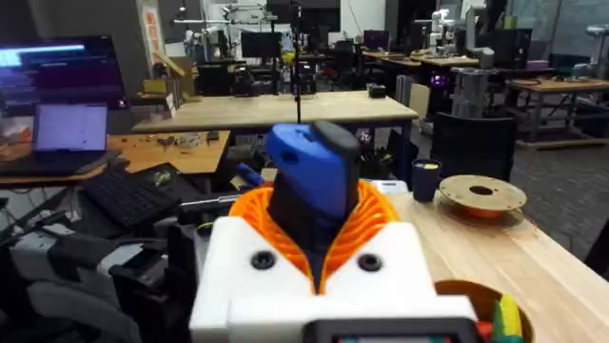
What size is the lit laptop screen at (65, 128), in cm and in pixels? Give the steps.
Real span ≈ 37.9 cm
Endpoints: (34, 128), (106, 128)
Apparent span = 106 − 34 = 72 px
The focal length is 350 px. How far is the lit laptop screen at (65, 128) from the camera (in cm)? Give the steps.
Distance = focal length × real span / apparent span = 350 × 37.9 / 72 = 184.2 cm
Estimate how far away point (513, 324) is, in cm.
43.7
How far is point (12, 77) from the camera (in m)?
1.830
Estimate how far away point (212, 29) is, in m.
5.609
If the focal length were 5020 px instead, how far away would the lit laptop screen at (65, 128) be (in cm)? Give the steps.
Distance = focal length × real span / apparent span = 5020 × 37.9 / 72 = 2642.5 cm
